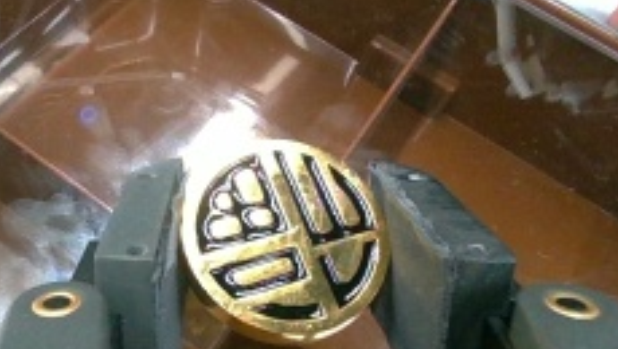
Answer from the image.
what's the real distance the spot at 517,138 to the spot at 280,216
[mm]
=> 143 millimeters
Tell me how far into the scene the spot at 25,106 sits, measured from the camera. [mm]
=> 189 millimeters
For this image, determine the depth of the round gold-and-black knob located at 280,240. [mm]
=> 92 millimeters
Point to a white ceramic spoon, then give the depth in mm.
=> I can't tell, because I don't see any white ceramic spoon.
